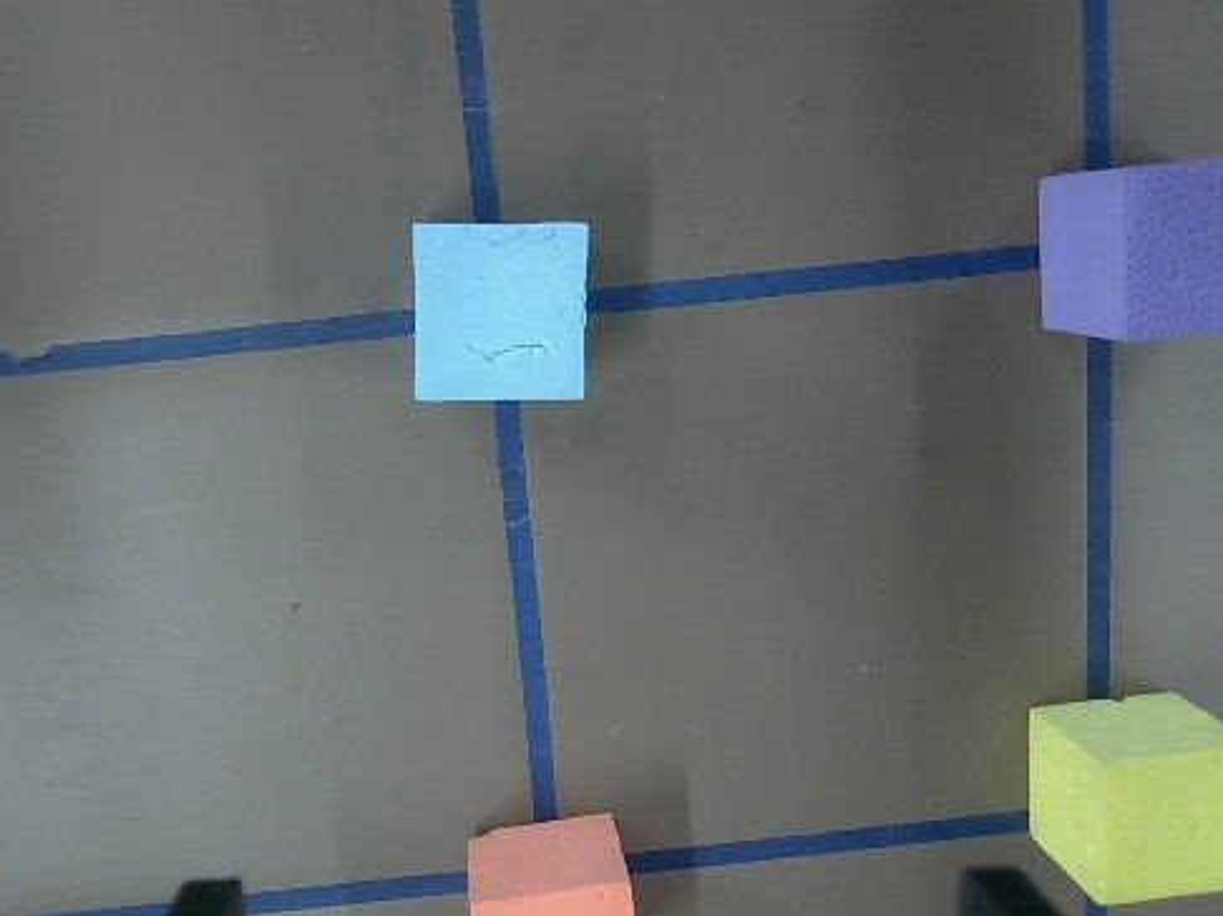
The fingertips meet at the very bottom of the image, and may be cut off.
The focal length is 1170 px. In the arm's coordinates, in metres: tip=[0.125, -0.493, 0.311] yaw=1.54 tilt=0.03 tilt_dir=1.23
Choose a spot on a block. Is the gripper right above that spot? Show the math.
Block: at (1161, 250)
Going straight down, the gripper lands at: (519, 533)
Gap right in the image ≈ 0.212 m
Gap up in the image ≈ 0.102 m
Image right, in the arm's axes = (cos(yaw), sin(yaw)) = (cos(1.54), sin(1.54)) = (0.031, 1.000)
Image up, in the arm's axes = (-sin(yaw), cos(yaw)) = (-1.000, 0.031)
Move = gap right · image right + gap up · image up = 0.212 · (0.031, 1.000) + 0.102 · (-1.000, 0.031) = (-0.095, 0.215) m
Target = tip + move = (0.125, -0.493) + (-0.095, 0.215) = (0.030, -0.278) m
Length of the move = √((-0.095)² + 0.215²) = 0.235 m
Lined up (within 0.02 m)? 0.235 ≥ 0.02, so no
